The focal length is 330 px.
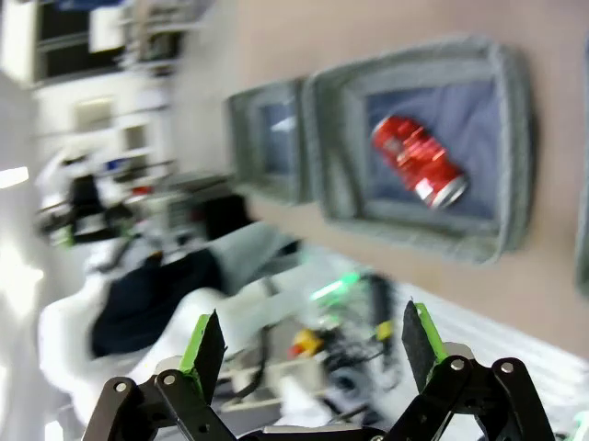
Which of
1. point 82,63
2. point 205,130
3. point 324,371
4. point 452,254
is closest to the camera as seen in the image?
point 452,254

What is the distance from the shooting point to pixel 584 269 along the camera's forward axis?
0.665 feet

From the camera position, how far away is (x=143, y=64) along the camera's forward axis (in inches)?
171.21

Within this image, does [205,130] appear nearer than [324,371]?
No

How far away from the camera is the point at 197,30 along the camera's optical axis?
139.75 inches

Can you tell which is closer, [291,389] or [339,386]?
[339,386]

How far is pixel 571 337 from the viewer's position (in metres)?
0.273

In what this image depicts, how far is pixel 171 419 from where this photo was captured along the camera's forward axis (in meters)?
0.092

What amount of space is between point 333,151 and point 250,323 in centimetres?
43.5

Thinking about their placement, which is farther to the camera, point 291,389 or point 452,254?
point 291,389

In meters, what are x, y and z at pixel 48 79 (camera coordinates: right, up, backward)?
(-4.241, 2.592, -4.332)

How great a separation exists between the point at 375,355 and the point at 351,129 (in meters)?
0.570

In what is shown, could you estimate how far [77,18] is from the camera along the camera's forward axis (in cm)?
425.9

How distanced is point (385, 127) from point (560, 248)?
0.827 ft

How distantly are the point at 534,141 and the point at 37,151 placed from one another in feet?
20.845

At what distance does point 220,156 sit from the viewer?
11.972 feet

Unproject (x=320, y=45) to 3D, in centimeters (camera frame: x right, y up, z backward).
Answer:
(4.8, 32.2, -53.3)

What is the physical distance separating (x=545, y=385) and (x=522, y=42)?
530 mm

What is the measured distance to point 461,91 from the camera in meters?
0.334

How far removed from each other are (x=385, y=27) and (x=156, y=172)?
5909 mm

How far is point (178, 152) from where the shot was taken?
5298 millimetres

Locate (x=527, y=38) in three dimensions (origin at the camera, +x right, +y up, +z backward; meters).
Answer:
(0.240, 0.196, -0.245)

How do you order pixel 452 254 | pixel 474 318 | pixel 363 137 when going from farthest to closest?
1. pixel 474 318
2. pixel 363 137
3. pixel 452 254
